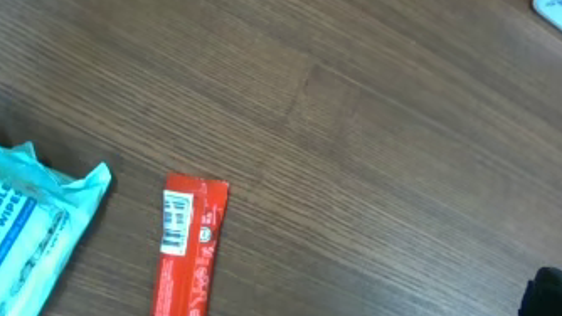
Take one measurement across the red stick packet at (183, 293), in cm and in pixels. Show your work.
Physical span ≈ 2.7 cm
Endpoints: (157, 290), (207, 296)
Apparent span = √((207 − 157)² + (296 − 290)²) = 50 px
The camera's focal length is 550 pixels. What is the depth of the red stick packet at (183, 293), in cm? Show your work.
Distance from the camera = focal length × physical span / apparent span = 550 × 2.7 / 50 = 29.7 cm
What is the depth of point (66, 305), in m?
0.28
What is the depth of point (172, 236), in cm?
28.9
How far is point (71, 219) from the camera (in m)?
0.26
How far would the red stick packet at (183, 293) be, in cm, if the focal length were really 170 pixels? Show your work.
Distance from the camera = focal length × physical span / apparent span = 170 × 2.7 / 50 = 9.2 cm
